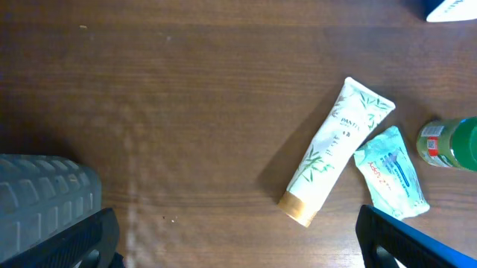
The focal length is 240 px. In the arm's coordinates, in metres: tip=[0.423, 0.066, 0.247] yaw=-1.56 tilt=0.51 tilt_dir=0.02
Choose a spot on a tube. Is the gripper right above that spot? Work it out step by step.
Tube: at (361, 108)
Spot straight below the gripper: (239, 167)
Error right in the image ≈ 0.168 m
Error up in the image ≈ 0.083 m
Image right, in the arm's axes = (cos(yaw), sin(yaw)) = (cos(-1.56), sin(-1.56)) = (0.011, -1.000)
Image up, in the arm's axes = (-sin(yaw), cos(yaw)) = (1.000, 0.011)
Move = error right · image right + error up · image up = 0.168 · (0.011, -1.000) + 0.083 · (1.000, 0.011) = (0.085, -0.167) m
New position = tip + move = (0.423, 0.066) + (0.085, -0.167) = (0.508, -0.101) m
Length of the move = √(0.085² + (-0.167)²) = 0.187 m
Lined up (within 0.02 m)? 0.187 ≥ 0.02, so no
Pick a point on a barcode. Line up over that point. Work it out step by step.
Barcode: at (431, 131)
Spot straight below the gripper: (239, 167)
Error right in the image ≈ 0.262 m
Error up in the image ≈ 0.052 m
Image right, in the arm's axes = (cos(yaw), sin(yaw)) = (cos(-1.56), sin(-1.56)) = (0.011, -1.000)
Image up, in the arm's axes = (-sin(yaw), cos(yaw)) = (1.000, 0.011)
Move = error right · image right + error up · image up = 0.262 · (0.011, -1.000) + 0.052 · (1.000, 0.011) = (0.055, -0.261) m
New position = tip + move = (0.423, 0.066) + (0.055, -0.261) = (0.478, -0.195) m
Length of the move = √(0.055² + (-0.261)²) = 0.267 m
Lined up to begin with (within 0.02 m)? 0.267 ≥ 0.02, so no
